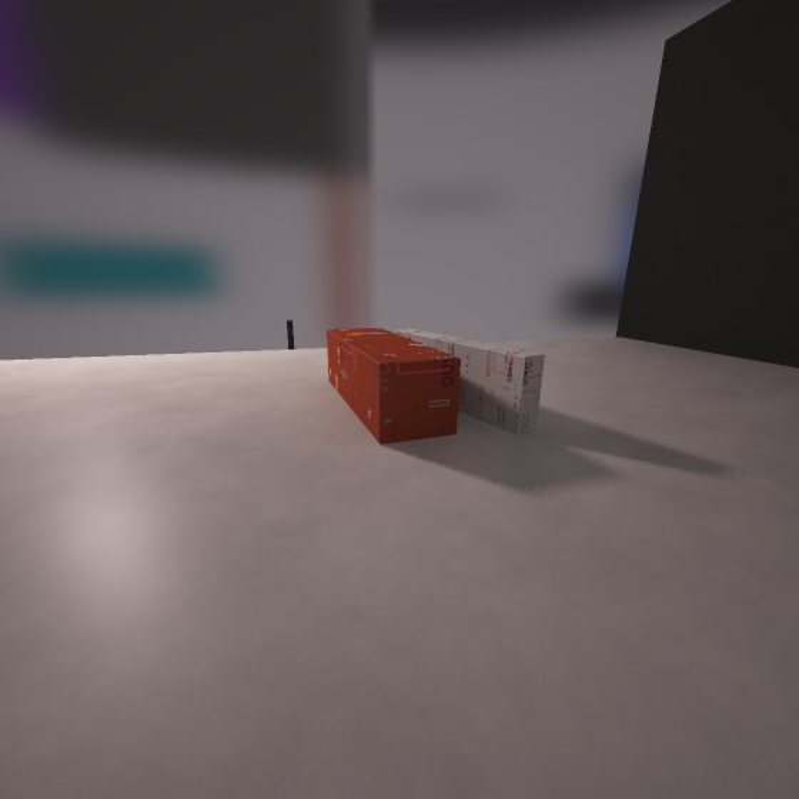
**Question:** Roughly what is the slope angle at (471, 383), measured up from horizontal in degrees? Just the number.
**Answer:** 90

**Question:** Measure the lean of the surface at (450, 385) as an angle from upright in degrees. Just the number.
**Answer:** 0

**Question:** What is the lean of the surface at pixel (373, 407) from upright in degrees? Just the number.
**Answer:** 0

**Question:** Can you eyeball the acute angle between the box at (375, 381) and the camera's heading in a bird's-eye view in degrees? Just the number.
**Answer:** 20

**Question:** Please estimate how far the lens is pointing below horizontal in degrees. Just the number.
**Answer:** 17

